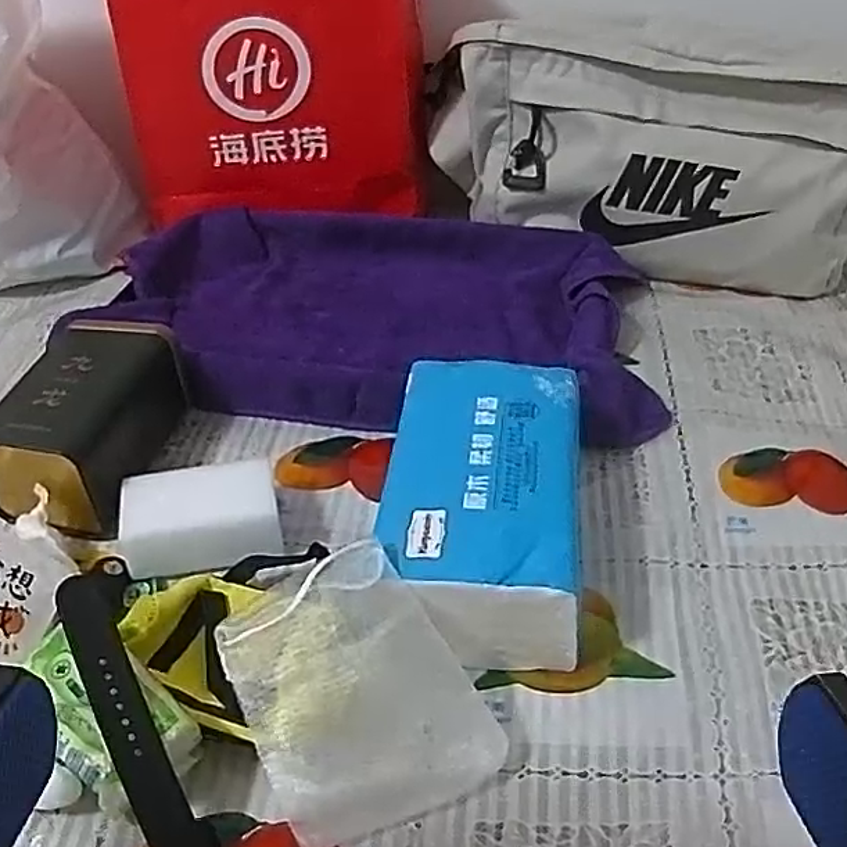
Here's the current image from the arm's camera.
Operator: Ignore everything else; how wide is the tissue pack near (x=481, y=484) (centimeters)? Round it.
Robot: 8 cm wide.
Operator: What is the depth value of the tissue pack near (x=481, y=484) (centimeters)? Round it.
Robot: The camera is 37 cm from the tissue pack near (x=481, y=484).
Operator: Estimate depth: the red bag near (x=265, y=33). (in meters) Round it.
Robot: It's roughly 0.58 m from the lens.
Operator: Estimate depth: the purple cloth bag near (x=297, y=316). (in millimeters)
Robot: The camera is 600 mm from the purple cloth bag near (x=297, y=316).
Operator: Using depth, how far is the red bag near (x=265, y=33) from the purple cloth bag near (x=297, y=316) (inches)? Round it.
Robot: ~9 in
